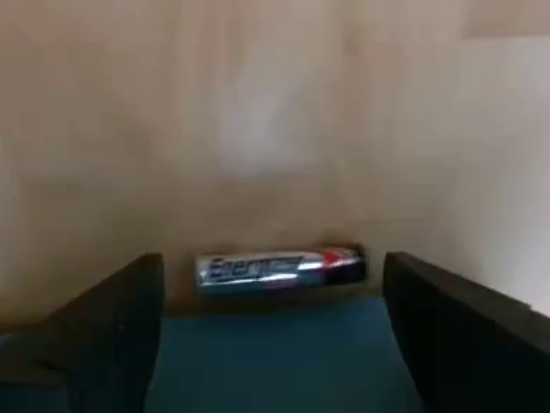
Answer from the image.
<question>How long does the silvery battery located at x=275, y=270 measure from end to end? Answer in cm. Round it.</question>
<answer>Along its longest axis, the silvery battery located at x=275, y=270 measures 4 centimetres.</answer>
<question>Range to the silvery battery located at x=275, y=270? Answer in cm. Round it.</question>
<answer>The silvery battery located at x=275, y=270 is at a depth of 12 centimetres.</answer>
